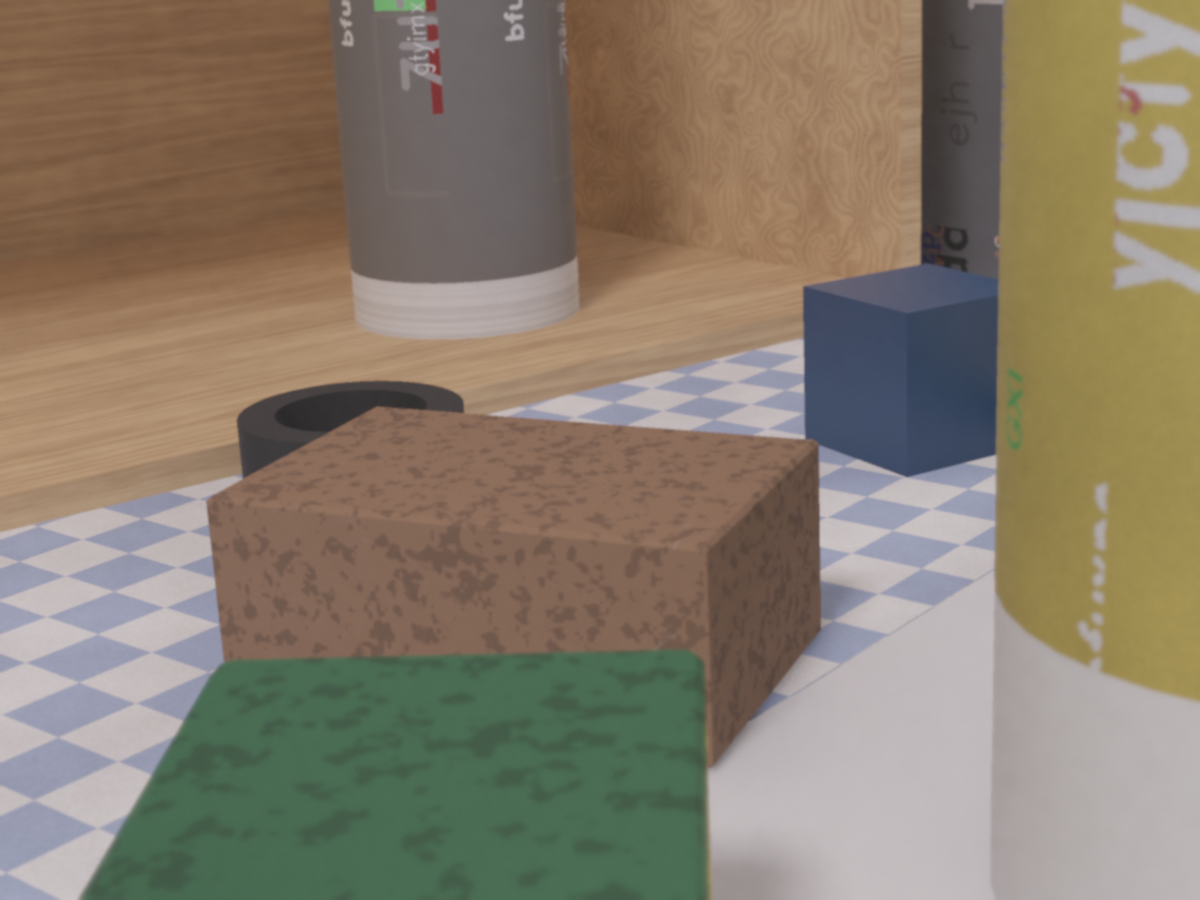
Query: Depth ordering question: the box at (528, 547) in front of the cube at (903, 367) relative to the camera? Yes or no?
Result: yes
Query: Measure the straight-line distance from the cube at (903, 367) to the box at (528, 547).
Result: 143 millimetres or so.
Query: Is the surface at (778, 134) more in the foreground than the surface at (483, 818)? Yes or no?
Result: no
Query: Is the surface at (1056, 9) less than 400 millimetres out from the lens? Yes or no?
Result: yes
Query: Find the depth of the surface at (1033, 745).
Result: It's roughly 222 millimetres from the lens.
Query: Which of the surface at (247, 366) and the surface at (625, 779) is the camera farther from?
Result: I think the surface at (247, 366).
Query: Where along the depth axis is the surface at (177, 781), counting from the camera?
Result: Its depth is about 191 millimetres.
